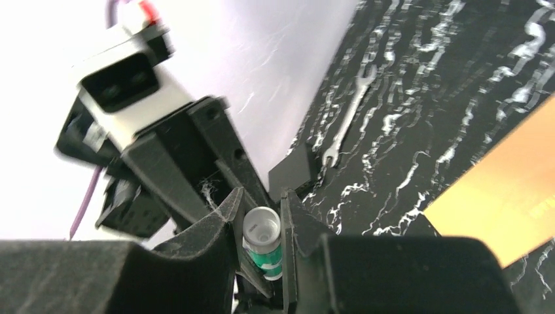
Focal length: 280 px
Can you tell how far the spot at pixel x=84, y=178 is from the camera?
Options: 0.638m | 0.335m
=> 0.638m
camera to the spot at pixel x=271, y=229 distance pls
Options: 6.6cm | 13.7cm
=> 13.7cm
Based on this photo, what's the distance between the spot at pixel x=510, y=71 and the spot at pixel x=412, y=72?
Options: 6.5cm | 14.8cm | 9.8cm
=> 14.8cm
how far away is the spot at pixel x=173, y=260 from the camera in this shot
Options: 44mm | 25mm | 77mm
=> 44mm
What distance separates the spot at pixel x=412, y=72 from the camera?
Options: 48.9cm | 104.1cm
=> 48.9cm
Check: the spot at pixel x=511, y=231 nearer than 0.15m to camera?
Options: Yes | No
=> No
